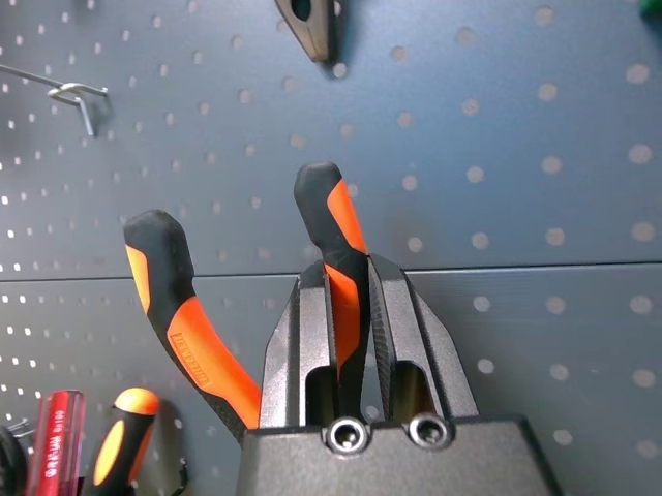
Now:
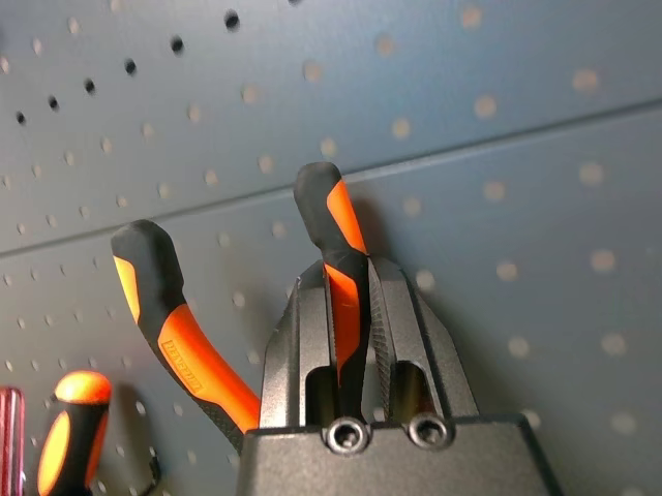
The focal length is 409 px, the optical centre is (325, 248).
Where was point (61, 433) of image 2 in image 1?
[116, 436]
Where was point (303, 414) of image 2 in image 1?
on the gripper
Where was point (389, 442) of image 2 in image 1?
on the gripper
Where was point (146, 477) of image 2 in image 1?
[175, 483]
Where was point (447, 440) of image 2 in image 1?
on the gripper
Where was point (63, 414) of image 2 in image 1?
[120, 421]
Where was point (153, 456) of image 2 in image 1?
[183, 465]
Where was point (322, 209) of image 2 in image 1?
moved
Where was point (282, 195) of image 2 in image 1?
hidden
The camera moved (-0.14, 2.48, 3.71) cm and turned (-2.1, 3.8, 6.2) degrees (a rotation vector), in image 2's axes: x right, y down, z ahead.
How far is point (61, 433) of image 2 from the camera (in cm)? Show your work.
In image 1: (116, 436)
Lens distortion: small
Corrected for the turn = (116, 436) rotated by (2.1, -3.8, -6.2) degrees = (106, 448)
Parallax in x = 106 − 61 = 45 px
Pixels from centre = 106 − 325 = -219 px
Depth = (focal length × move right − pixels from centre × move ahead) / parallax = (409 × (-0.14) − (-219) × 3.71) / 45 = (-57.26 − (-812.49)) / 45 = 755.23 / 45 = 16.8 cm
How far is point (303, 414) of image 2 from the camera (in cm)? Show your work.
In image 1: it moves with the camera, so can't triangulate
Estimated depth ≈ 7.4 cm
